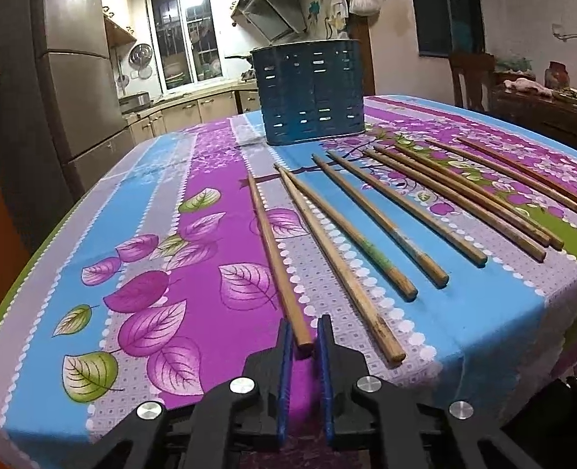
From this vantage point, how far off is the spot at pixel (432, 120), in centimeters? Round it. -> 47 cm.
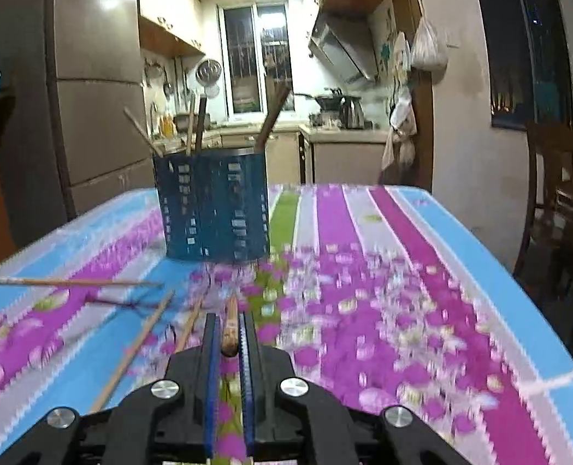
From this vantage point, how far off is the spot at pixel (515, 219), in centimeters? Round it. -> 159 cm.
